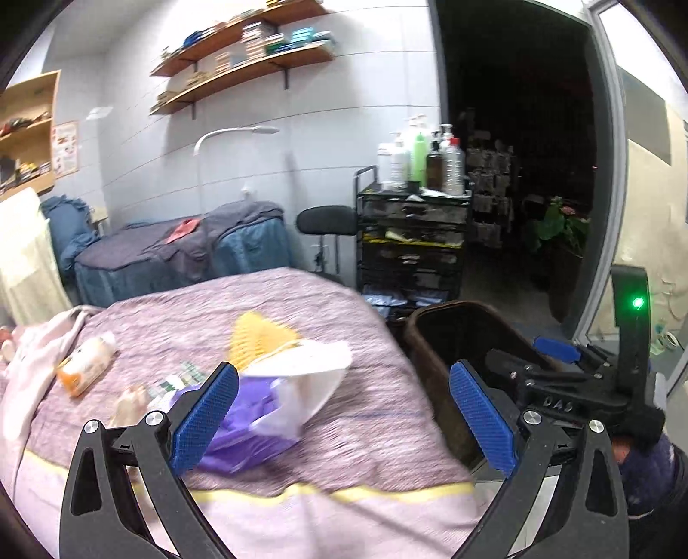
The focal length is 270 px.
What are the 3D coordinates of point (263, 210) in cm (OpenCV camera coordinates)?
(-37.3, -35.4, 112.9)

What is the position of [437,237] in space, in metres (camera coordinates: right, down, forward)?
(0.279, -0.154, 0.754)

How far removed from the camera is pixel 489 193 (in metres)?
2.406

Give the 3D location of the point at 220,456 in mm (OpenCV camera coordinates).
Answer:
(-108, 145, 176)

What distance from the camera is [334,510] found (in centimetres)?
14.2

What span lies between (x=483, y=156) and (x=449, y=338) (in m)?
2.565

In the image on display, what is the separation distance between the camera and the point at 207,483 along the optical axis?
0.163m

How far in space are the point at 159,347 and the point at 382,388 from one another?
348 mm

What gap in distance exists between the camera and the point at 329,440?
0.689ft

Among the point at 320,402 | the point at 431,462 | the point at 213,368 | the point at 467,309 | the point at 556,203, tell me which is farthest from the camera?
the point at 556,203

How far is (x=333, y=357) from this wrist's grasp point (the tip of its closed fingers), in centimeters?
11.6

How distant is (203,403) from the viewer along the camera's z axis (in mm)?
76

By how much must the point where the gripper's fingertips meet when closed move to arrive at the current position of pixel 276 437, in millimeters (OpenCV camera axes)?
(-58, 91, 62)

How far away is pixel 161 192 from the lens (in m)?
1.546

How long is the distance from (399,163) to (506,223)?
2.364 metres

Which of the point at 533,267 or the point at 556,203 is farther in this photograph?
the point at 533,267

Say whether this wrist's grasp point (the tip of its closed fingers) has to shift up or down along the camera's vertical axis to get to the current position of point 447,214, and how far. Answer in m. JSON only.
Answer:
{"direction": "up", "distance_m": 0.249}

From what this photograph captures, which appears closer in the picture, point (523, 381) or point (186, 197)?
point (523, 381)

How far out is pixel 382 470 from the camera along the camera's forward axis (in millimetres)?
178

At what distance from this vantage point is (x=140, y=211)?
5.559 ft

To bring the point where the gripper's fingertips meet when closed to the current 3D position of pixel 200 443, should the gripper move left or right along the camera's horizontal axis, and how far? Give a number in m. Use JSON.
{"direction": "left", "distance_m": 0.049}

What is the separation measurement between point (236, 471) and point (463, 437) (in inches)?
11.79

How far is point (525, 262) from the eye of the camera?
2.394 metres

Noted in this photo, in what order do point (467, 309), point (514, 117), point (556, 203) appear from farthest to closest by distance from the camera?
point (514, 117)
point (556, 203)
point (467, 309)

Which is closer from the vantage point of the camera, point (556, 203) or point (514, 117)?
point (556, 203)

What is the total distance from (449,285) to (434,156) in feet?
1.375

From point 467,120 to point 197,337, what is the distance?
3.055 m
